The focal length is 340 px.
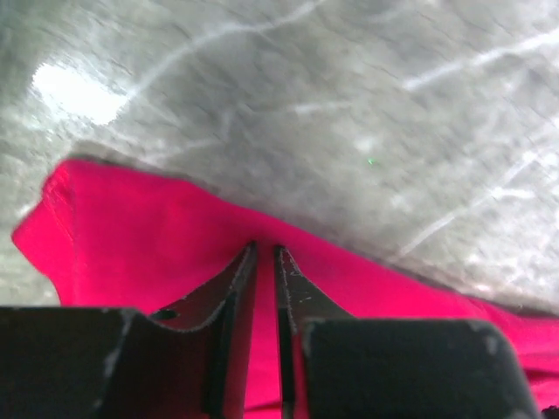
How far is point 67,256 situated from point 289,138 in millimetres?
96

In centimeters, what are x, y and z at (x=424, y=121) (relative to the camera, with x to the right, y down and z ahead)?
(6.1, -3.8, 14.2)

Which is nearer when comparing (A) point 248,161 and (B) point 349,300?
(A) point 248,161

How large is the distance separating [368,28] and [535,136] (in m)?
0.106

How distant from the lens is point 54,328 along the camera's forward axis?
0.033 metres

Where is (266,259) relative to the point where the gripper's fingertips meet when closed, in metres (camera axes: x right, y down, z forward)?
(0.001, 0.004, 0.008)

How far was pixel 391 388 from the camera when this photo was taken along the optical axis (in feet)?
0.097

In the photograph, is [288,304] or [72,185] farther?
[72,185]

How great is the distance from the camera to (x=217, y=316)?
2.90 inches

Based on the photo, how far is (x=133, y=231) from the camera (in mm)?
130

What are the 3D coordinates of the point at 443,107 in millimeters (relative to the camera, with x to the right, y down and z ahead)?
(68, -43, 141)

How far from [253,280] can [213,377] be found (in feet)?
0.243

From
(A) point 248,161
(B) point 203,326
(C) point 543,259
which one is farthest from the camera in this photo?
(C) point 543,259

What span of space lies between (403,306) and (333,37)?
0.150m

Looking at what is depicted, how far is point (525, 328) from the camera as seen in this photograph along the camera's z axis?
0.779 ft

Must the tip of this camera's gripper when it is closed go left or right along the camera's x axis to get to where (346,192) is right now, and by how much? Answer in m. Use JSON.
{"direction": "right", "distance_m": 0.036}

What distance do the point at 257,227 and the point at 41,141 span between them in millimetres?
83

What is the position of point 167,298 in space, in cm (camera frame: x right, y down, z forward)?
(-4.9, 3.8, 15.1)

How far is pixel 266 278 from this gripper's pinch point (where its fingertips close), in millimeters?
21

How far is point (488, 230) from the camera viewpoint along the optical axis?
0.619ft

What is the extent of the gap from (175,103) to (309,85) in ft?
0.155

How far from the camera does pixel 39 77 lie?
101 millimetres

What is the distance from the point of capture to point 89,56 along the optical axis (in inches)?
3.98

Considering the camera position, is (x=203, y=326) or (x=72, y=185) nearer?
(x=203, y=326)

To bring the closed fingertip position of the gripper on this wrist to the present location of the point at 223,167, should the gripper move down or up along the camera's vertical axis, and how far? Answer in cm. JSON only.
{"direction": "up", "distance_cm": 3.5}

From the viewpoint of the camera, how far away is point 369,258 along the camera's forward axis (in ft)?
0.580

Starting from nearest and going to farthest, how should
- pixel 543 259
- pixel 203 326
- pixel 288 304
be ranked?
pixel 203 326 < pixel 288 304 < pixel 543 259
